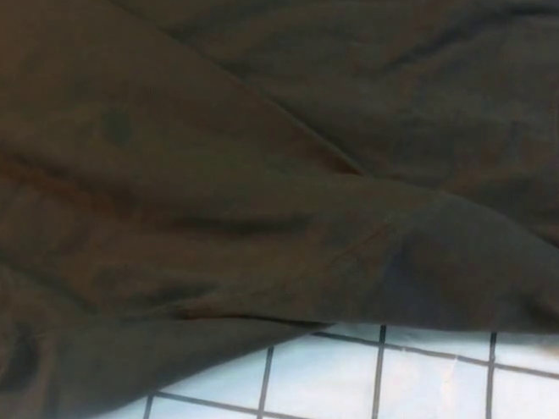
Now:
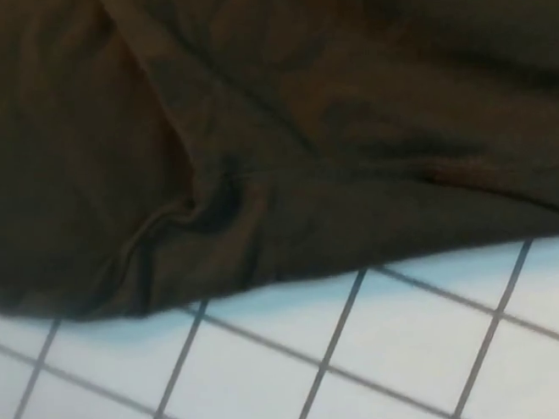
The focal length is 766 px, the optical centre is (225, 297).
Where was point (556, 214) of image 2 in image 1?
[281, 326]
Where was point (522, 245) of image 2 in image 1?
[265, 353]
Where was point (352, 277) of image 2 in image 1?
[142, 404]
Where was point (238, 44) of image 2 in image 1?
[20, 241]
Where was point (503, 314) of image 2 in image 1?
[264, 412]
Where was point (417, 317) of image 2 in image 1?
out of view
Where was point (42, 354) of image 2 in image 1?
out of view
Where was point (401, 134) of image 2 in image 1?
[158, 287]
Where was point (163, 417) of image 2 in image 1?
out of view
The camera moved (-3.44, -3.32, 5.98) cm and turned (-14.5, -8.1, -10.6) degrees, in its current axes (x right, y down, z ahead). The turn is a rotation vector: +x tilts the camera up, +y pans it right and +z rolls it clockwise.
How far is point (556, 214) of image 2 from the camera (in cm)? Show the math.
Match in image 1: (281, 326)
Lens distortion: small
Corrected for the turn = (281, 326) rotated by (14.5, 8.1, 10.6) degrees = (406, 150)
Disparity in x = 406 − 556 = -150 px
Pixels from centre = 406 − 225 = 181 px
Depth = (focal length × move right − pixels from centre × move ahead) ÷ disparity = (766 × (-3.44) − 181 × 5.98) ÷ (-150) = (-2635.04 − 1082.38) ÷ (-150) = -3717.42 ÷ (-150) = 24.8 cm
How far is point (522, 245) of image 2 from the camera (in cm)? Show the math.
Match in image 1: (265, 353)
Lens distortion: small
Corrected for the turn = (265, 353) rotated by (14.5, 8.1, 10.6) degrees = (383, 175)
Disparity in x = 383 − 522 = -139 px
Pixels from centre = 383 − 225 = 158 px
Depth = (focal length × move right − pixels from centre × move ahead) ÷ disparity = (766 × (-3.44) − 158 × 5.98) ÷ (-139) = (-2635.04 − 944.84) ÷ (-139) = -3579.88 ÷ (-139) = 25.8 cm
